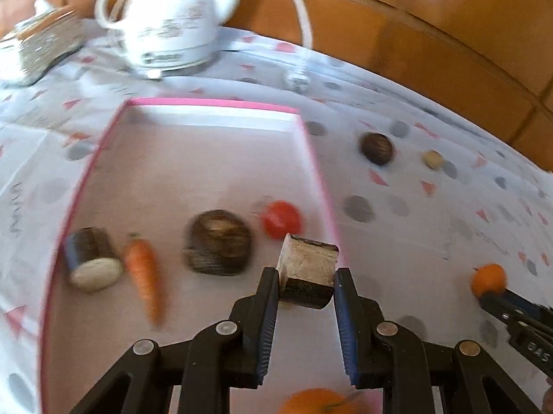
> How much jaw opening does the dark round fruit near column 375, row 146 require? Use mm. Just the number.
44
> The red tomato and the pink-rimmed tray: which is further from the camera?
pink-rimmed tray
> Depth of the white kettle from the viewer? Use mm. Just the number.
255
> depth from camera for the dark round fruit near column 375, row 146
Use mm. Just the number.
301
